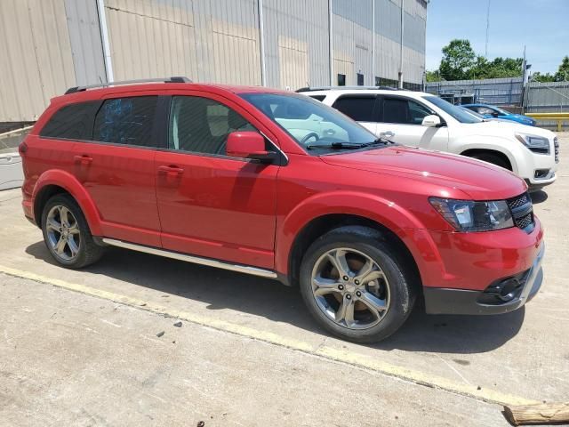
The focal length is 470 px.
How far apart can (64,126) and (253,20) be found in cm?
1256

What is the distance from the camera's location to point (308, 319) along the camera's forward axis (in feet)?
12.0

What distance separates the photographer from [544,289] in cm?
415

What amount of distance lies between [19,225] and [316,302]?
17.4ft

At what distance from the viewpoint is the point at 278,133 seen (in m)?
3.48

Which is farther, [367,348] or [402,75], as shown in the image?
[402,75]

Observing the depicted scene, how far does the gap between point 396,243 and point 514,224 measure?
0.76 meters

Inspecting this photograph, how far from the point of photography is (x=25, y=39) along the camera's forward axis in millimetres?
9445

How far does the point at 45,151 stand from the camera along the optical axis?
468 centimetres

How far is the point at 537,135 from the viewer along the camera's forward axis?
23.9 ft

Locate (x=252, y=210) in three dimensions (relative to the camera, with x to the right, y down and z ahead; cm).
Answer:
(-23, -2, 347)

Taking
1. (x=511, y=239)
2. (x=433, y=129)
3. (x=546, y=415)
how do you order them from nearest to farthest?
(x=546, y=415) < (x=511, y=239) < (x=433, y=129)

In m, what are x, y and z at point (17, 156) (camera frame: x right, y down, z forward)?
(-5.29, -1.14, 9.30)

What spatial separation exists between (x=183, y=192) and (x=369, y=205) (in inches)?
61.3

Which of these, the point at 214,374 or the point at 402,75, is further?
the point at 402,75

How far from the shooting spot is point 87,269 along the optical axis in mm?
4828

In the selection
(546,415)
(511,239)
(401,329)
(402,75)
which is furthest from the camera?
(402,75)

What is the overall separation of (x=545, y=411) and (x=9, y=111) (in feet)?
33.3

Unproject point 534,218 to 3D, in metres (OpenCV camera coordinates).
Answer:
(1.86, 0.04, 3.48)

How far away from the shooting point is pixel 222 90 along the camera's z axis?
149 inches

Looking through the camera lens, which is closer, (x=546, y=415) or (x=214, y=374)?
(x=546, y=415)

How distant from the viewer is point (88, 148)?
14.4 ft

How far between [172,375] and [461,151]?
5.87m
